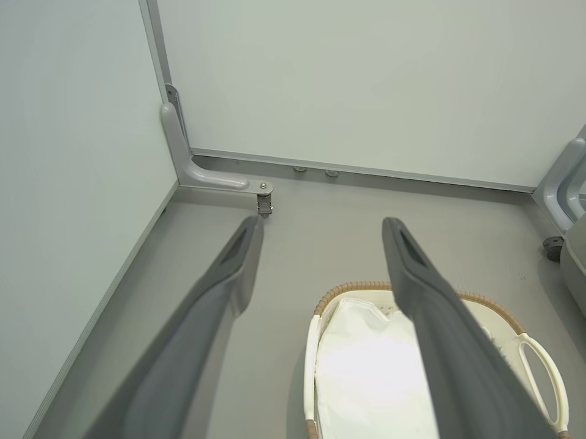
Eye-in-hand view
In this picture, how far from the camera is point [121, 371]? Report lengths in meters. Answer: It's about 0.479 meters away.
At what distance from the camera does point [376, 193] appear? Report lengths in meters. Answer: It's roughly 0.812 meters from the lens.
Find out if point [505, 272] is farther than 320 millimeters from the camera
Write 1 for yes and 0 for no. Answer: 1
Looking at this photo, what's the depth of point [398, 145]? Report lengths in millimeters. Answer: It's 706 millimeters away.
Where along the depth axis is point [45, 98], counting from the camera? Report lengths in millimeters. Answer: Maybe 318 millimeters.
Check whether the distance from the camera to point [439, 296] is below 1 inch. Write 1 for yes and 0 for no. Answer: 0
